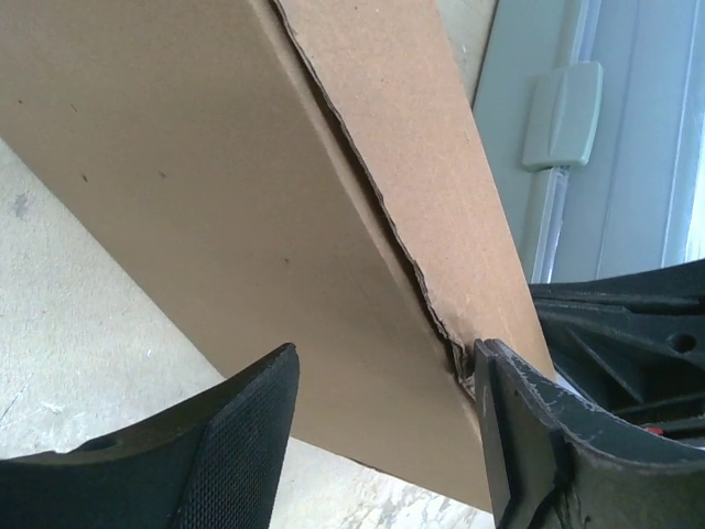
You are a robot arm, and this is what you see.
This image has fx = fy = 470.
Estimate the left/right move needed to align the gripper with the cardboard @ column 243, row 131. left 3.7 cm
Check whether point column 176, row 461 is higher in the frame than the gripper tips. no
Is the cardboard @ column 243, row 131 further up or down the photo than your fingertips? up
